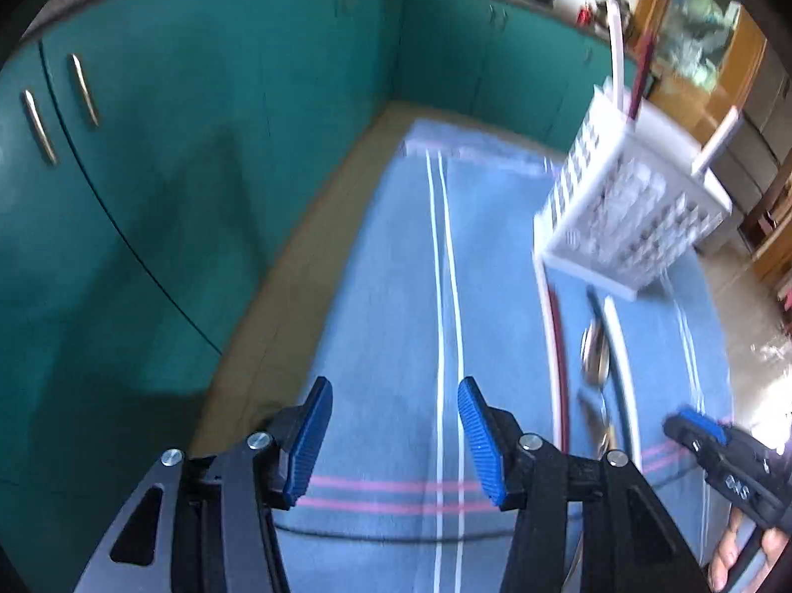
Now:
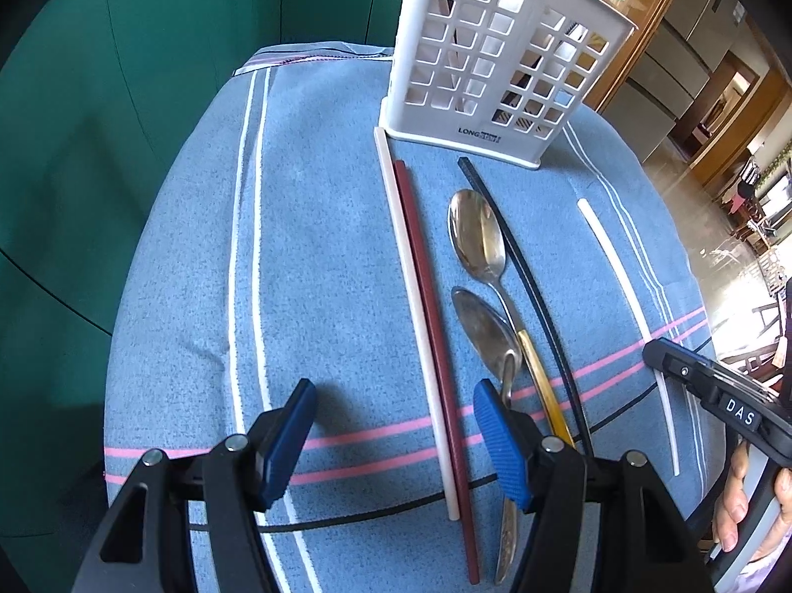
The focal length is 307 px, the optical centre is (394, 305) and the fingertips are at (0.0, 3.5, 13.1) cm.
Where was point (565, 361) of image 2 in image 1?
[631, 448]
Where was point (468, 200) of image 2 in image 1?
[595, 329]
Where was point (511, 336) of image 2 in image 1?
[605, 430]
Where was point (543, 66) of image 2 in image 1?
[659, 231]
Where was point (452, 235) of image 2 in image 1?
[582, 355]
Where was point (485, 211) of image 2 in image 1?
[603, 337]
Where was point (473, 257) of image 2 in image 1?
[593, 372]
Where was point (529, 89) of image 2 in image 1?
[646, 247]
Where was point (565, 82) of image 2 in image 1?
[672, 242]
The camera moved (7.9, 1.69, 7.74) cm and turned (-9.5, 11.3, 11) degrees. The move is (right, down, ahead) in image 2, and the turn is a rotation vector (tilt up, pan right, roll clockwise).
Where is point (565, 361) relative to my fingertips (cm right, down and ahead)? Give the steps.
Match in image 1: (631, 448)
Lens distortion: too large to triangulate
Depth by eye: about 15.6 cm
Right of the camera: about 10.0 cm
Down from the camera: about 3.3 cm
Offset = (right, down, depth) - fingertips = (10.0, 3.3, 15.6) - (0.0, 3.5, 13.1) = (10.0, -0.2, 2.5) cm
Between the fingers? no
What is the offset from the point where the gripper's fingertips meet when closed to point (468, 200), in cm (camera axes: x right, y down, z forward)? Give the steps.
Match in image 1: (595, 329)
Lens distortion: too large to triangulate
Depth by eye: about 16.4 cm
Right of the camera: about 4.3 cm
Down from the camera: about -6.0 cm
Offset = (right, down, depth) - fingertips = (4.3, -6.0, 16.4) - (0.0, 3.5, 13.1) = (4.3, -9.5, 3.3) cm
Between the fingers? no
